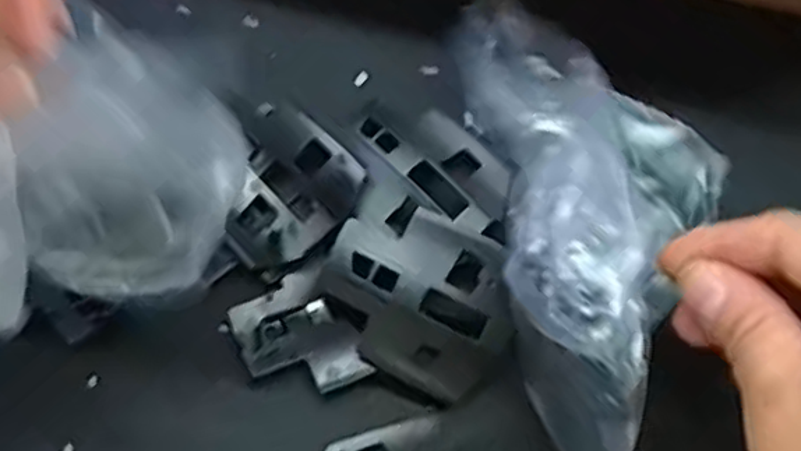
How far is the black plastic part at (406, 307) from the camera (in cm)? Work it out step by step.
Edges: (335, 240), (496, 362)
Actual span ~ 6.8 cm
Apparent span = sqrt((496 - 335)**2 + (362 - 240)**2) = 202 px
Focal length ~ 830 px
Depth = focal length * actual span / apparent span = 830 * 6.8 / 202 = 27.9 cm
